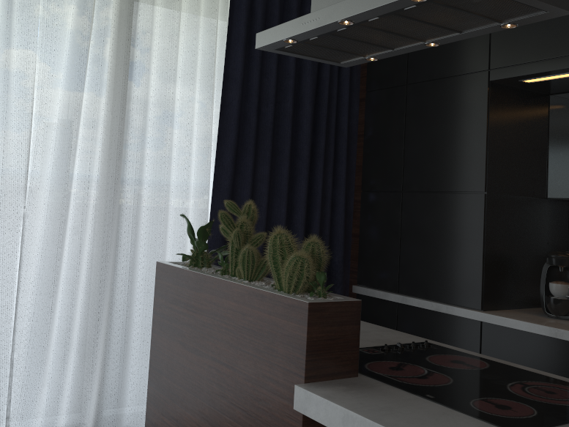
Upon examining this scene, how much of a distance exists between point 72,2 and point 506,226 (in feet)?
7.83

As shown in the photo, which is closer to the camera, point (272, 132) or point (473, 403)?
point (473, 403)

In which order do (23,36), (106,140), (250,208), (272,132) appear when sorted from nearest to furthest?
(250,208), (23,36), (106,140), (272,132)

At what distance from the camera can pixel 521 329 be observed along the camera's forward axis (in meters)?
2.90

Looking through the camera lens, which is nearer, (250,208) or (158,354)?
(250,208)

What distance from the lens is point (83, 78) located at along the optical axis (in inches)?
119

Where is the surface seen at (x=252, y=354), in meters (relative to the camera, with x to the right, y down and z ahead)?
(-0.09, 0.41, 1.91)

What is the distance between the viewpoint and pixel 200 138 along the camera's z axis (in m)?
3.44

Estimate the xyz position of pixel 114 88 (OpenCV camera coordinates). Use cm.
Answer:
(-84, -62, 317)

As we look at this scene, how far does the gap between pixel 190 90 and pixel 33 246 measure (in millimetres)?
1100

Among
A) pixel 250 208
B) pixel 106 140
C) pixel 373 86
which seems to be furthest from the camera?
pixel 373 86

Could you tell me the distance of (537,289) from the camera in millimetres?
3349

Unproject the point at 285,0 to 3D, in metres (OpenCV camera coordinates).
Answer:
(0.01, -1.23, 3.66)

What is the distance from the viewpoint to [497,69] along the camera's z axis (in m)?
3.06

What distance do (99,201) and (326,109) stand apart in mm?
1401

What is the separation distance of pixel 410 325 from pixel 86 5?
2.32m

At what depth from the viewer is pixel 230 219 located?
6.99ft

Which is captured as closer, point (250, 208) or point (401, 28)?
point (401, 28)

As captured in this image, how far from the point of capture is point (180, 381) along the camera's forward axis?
2.31 meters

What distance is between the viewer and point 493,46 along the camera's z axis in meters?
3.09

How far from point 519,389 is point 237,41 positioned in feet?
7.77

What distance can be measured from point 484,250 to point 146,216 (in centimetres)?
168

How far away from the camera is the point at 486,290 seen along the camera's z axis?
3.14 meters
